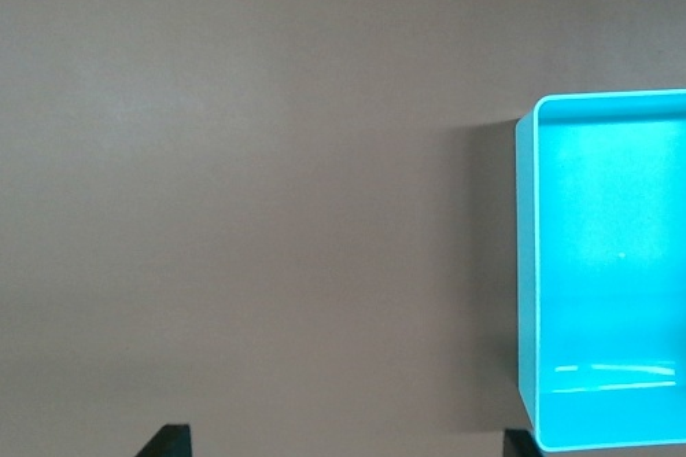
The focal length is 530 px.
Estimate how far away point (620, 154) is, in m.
0.545
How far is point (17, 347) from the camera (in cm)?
57.0
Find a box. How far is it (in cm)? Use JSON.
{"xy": [630, 231], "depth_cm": 55.7}
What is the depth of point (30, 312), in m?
0.564
